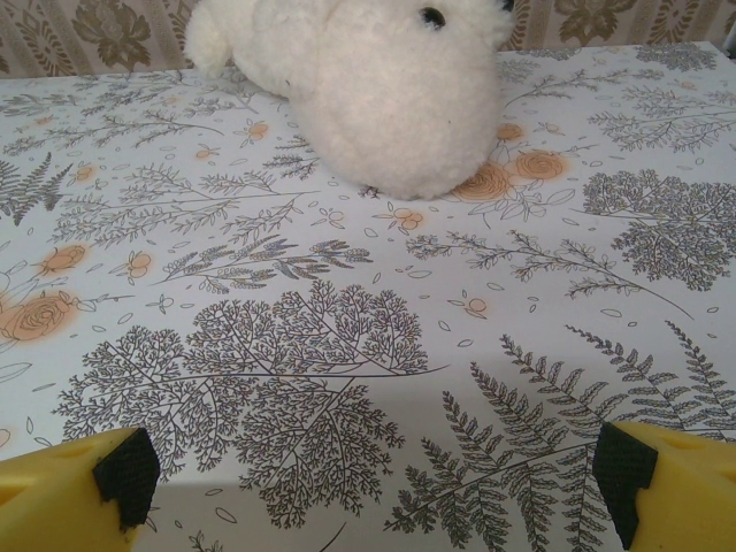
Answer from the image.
Input: Which is at a greater distance from the camera, the spot at pixel column 415, row 227 or the spot at pixel column 360, row 368?
Output: spot at pixel column 415, row 227
Input: Along the viewing direction, how far away is the spot at pixel column 712, row 489 (centimeters)? Roughly is fine. Digits only.
Output: 6
Input: From where this photo was taken, how far away is the spot at pixel column 671, row 115 (centimeters)? Roughly is fine. Digits only.
Output: 30
Input: Check which of the spot at pixel column 413, row 200 and the spot at pixel column 567, row 519 is farther from the camera.
Output: spot at pixel column 413, row 200
Input: Please determine how far apart the spot at pixel column 415, row 227 and the spot at pixel column 671, row 115 are. Answer in centimeters. Roughly is fine. Digits only.
Output: 20
Input: In this photo, does the spot at pixel column 523, row 41 lie less than 70 cm from the point the shot was taken from?
Output: yes
